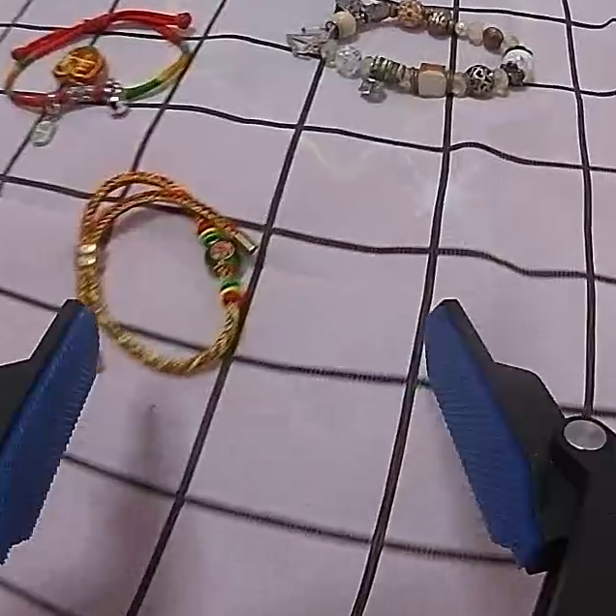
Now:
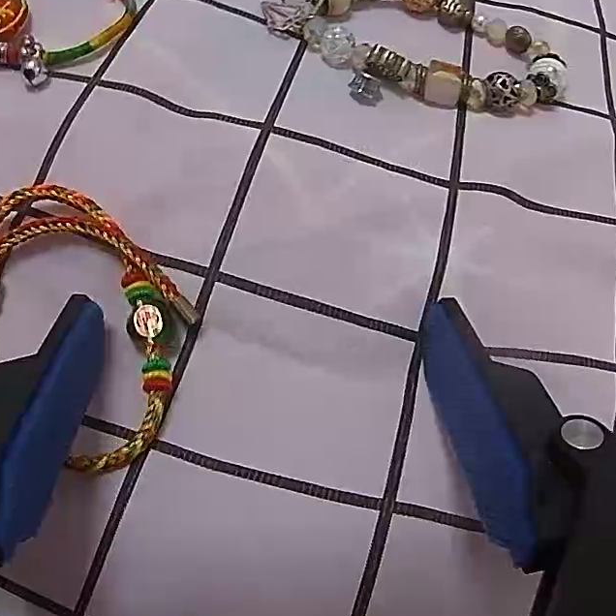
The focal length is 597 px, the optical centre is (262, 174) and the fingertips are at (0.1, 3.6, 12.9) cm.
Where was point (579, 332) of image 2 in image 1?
[555, 249]
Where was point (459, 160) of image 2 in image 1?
[449, 132]
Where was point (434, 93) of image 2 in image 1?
[426, 88]
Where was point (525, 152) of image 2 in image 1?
[502, 120]
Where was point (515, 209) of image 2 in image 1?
[497, 161]
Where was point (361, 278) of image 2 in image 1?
[380, 213]
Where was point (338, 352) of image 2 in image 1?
[364, 270]
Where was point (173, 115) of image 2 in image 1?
[229, 123]
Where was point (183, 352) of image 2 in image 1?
[253, 276]
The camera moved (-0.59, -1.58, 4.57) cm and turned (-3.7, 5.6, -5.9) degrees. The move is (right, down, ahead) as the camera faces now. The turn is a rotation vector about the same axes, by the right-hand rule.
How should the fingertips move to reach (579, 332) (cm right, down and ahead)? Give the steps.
In image 1: (555, 249)
Lens distortion: too large to triangulate
Depth by eye ≈ 11.1 cm
Right of the camera ≈ 6.7 cm
Down from the camera ≈ 3.4 cm
Offset = (right, down, depth) − fingertips = (6.7, 3.4, 11.1) − (0.1, 3.6, 12.9) = (6.6, -0.2, -1.8) cm
Between the fingers? no
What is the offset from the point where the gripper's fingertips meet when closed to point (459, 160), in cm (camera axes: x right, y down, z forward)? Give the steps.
In image 1: (449, 132)
Lens distortion: small
Corrected for the turn = (449, 132) rotated by (3.7, -5.6, 5.9) degrees = (393, 111)
Disparity in x = 393 − 459 = -66 px
Pixels from centre = 393 − 262 = 131 px
Depth = (focal length × move right − pixels from centre × move ahead) / disparity = (597 × (-0.59) − 131 × 4.57) / (-66) = (-352.23 − 598.67) / (-66) = -950.9 / (-66) = 14.4 cm
Right of the camera ≈ 4.9 cm
Down from the camera ≈ -0.4 cm
Offset = (right, down, depth) − fingertips = (4.9, -0.4, 14.4) − (0.1, 3.6, 12.9) = (4.8, -4.0, 1.5) cm
Between the fingers? no
